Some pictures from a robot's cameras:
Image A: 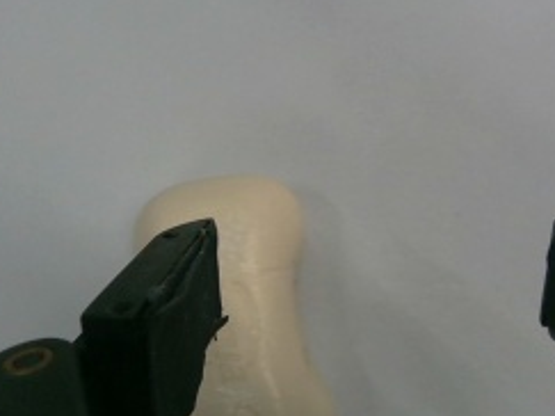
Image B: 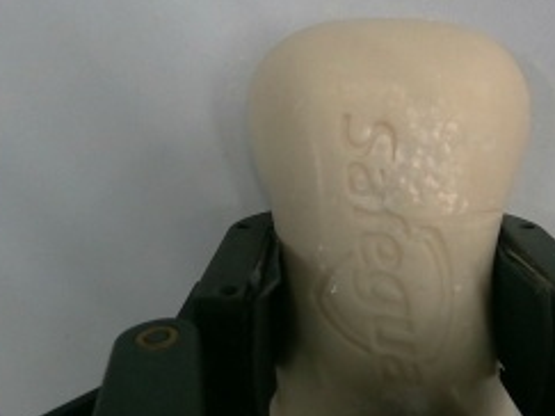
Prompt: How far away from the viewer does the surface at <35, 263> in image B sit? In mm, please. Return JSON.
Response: {"estimate_mm": 123}

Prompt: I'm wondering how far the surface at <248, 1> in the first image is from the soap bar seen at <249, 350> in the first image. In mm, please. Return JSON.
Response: {"estimate_mm": 138}

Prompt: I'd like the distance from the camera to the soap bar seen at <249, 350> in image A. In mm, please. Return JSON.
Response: {"estimate_mm": 131}

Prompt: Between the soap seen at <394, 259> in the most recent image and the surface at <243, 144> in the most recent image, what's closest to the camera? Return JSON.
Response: {"estimate": "soap seen at <394, 259> in the most recent image"}

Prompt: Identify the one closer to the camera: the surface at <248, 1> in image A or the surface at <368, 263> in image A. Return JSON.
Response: {"estimate": "surface at <368, 263> in image A"}

